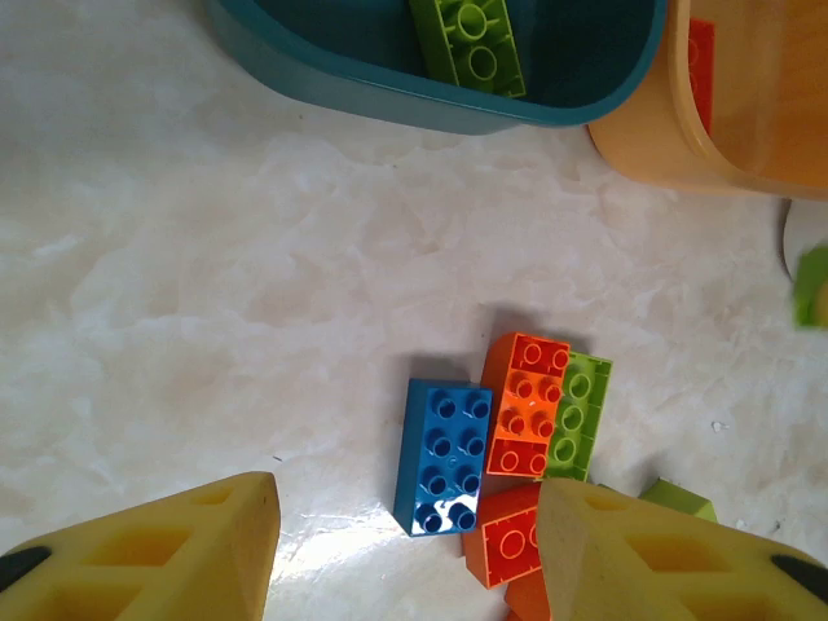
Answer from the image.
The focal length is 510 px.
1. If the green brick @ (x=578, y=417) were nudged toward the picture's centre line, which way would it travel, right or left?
left
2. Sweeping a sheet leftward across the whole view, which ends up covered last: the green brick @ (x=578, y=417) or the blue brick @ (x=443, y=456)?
the blue brick
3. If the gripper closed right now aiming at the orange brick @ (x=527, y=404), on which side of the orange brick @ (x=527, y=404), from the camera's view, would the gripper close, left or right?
left
